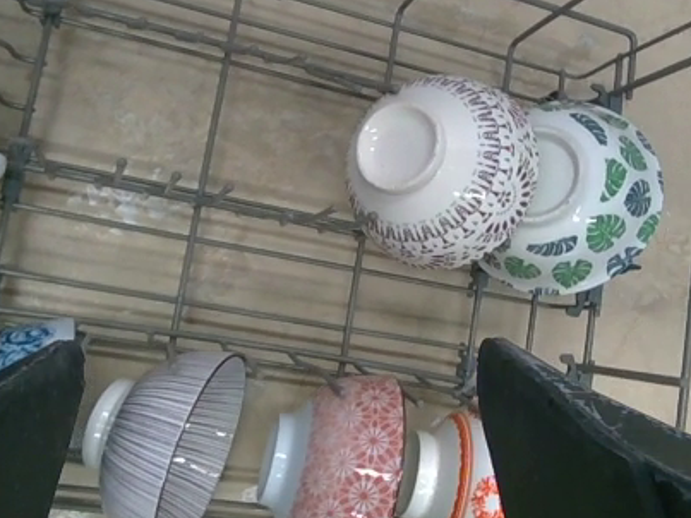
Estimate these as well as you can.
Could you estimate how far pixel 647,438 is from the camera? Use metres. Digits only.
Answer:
0.091
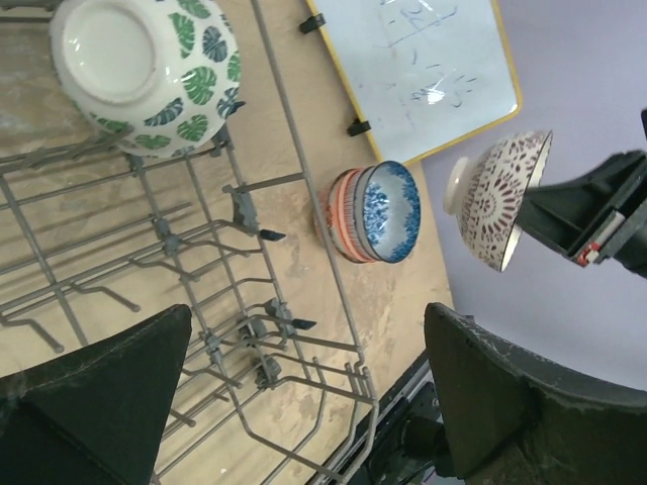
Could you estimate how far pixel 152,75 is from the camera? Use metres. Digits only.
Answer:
0.220
